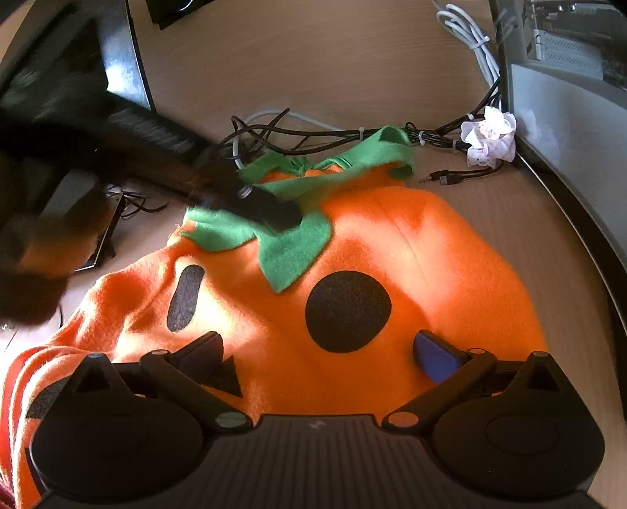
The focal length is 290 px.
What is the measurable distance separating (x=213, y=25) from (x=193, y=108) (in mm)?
144

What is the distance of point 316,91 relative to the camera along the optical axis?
355mm

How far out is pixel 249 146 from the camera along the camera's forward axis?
38.5 cm

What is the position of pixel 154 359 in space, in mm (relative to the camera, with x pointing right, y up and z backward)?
(-51, -31, -78)

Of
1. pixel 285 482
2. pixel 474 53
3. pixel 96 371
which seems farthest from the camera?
pixel 474 53

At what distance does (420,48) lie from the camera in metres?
0.281

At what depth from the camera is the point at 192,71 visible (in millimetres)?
355

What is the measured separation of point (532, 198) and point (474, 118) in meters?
0.146

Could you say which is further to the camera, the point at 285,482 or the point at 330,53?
the point at 330,53

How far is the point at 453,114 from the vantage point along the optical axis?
32.7cm

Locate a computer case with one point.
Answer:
(568, 98)

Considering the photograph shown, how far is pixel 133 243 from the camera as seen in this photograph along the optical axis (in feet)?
1.193

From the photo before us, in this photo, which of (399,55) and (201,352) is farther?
(399,55)

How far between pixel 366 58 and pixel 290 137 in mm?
157

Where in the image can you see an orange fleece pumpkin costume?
(412, 250)

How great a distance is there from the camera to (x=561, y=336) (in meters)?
0.125

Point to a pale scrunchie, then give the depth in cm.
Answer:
[489,137], 25.0 cm

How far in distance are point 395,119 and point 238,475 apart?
1.349 ft

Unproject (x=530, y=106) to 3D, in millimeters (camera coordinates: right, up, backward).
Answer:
(209, 153, -198)

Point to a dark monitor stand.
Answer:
(129,78)

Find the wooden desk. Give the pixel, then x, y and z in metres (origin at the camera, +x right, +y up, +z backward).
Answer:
[313, 58], at (-0.005, 0.274, -0.324)

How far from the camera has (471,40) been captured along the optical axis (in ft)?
0.785
